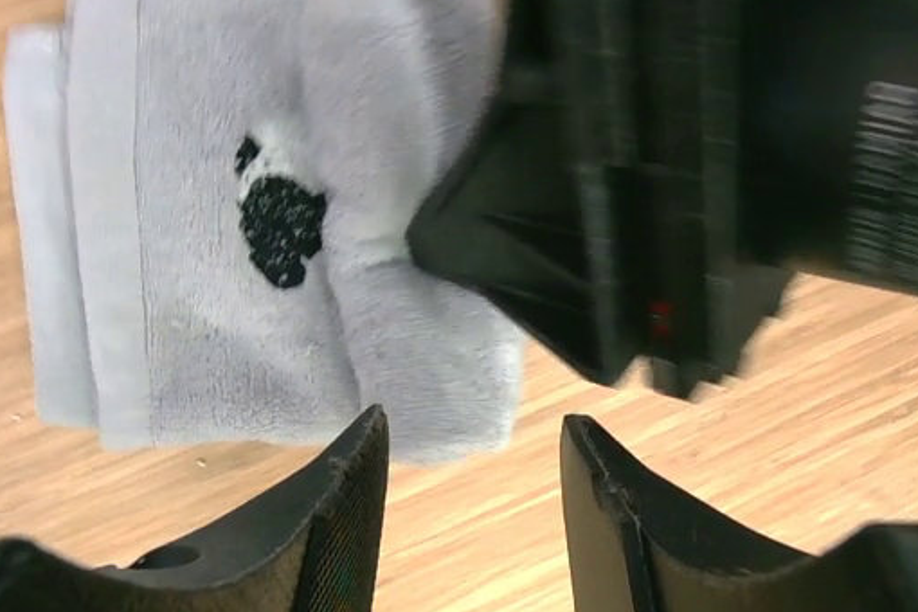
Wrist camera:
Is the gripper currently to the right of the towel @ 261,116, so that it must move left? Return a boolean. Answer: true
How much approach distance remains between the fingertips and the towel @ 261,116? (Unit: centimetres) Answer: approx. 9.6 cm
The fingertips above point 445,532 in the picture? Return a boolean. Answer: true
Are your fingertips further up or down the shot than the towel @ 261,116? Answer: down
